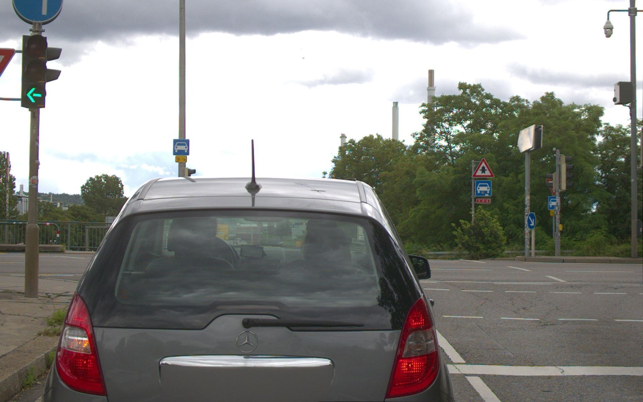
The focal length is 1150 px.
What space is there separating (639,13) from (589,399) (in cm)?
2086

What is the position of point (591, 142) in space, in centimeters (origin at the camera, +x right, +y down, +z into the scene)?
(1222, -241, 5160)

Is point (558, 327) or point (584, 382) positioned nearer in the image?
point (584, 382)

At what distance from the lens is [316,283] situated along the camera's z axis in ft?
14.9

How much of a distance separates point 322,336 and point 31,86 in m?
9.77

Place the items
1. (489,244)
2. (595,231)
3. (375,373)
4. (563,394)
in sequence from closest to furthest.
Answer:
(375,373)
(563,394)
(489,244)
(595,231)

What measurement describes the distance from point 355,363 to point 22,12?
10.0 m

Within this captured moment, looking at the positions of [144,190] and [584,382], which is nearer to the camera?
[144,190]

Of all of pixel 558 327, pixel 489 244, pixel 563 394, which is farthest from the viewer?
pixel 489 244

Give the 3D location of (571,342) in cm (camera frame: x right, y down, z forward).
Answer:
(261, 150, 1186)

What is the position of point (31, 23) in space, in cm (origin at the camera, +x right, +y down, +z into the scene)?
(-393, -235, 1565)

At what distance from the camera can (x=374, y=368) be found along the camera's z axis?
4.39 m

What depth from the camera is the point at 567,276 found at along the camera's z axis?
21745mm

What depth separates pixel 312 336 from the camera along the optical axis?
441 cm

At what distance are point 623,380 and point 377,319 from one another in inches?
220

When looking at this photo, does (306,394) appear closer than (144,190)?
Yes

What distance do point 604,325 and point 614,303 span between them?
10.2 ft

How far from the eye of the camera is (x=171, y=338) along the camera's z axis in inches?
177

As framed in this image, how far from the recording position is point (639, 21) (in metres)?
28.3

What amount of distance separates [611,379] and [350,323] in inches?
220

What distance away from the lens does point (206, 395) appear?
447 centimetres

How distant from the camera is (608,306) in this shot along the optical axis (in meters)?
16.1

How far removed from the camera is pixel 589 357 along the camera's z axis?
10.8 metres
